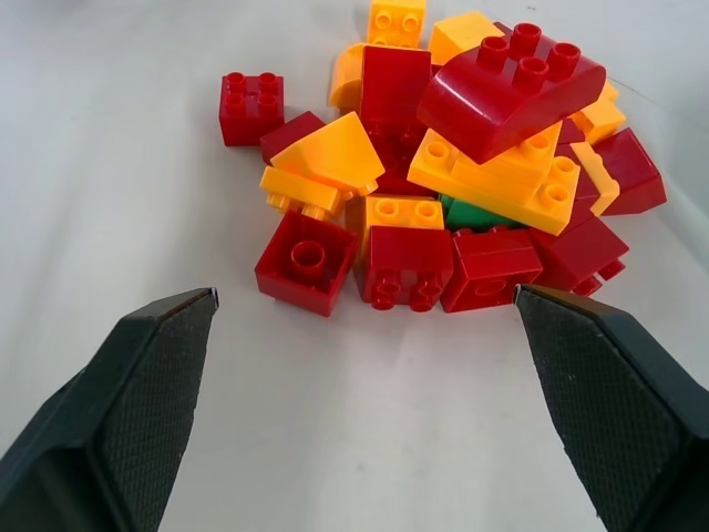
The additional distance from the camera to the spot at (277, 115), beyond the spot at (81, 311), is 0.030 meters.
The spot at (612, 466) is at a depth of 0.069 meters.
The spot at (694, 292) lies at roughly 0.191 meters from the camera.
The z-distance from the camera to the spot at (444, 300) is 0.178 meters.
